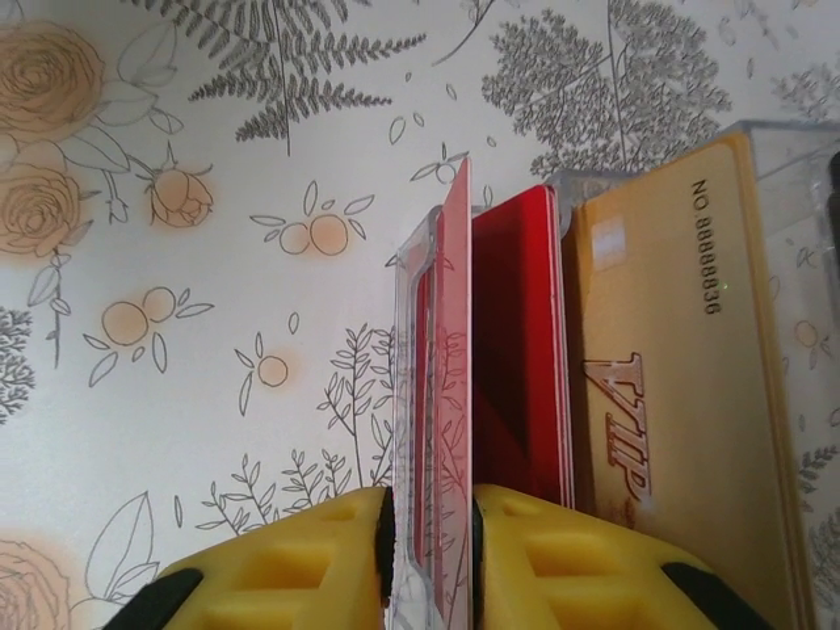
If the wrist rolled 180 degrees so the camera is upside down, would the gold card at pixel <670, 394> show up to the left or right of the pink card at pixel <456, 328>? Left
On a mirror-reversed display of this view, which side of the pink card at pixel <456, 328> would the gold card at pixel <670, 394> show up on, left or right? Left
